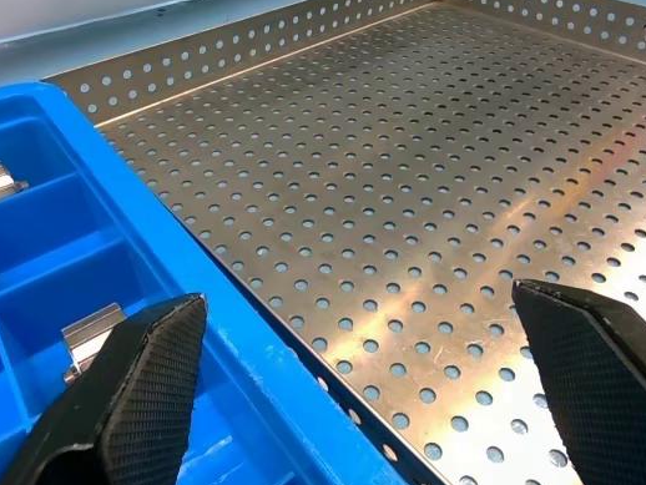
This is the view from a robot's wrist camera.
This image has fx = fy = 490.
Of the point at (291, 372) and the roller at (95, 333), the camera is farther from the roller at (95, 333).
